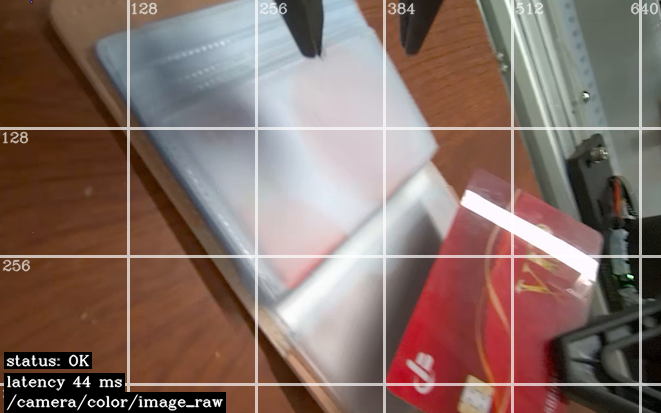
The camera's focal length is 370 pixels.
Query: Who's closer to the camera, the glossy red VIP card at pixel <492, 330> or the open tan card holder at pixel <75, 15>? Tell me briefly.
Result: The open tan card holder sits closer.
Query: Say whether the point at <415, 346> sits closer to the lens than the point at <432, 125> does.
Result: yes
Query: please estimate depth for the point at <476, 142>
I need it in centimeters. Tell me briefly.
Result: Roughly 19.0 cm.
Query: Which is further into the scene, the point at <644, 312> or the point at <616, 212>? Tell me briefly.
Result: The point at <616, 212> sits farther back.
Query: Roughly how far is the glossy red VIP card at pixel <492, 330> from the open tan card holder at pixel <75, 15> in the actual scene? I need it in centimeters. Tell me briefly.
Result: About 14.0 cm.
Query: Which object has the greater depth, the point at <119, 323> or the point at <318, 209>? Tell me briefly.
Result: The point at <318, 209> is the more distant one.
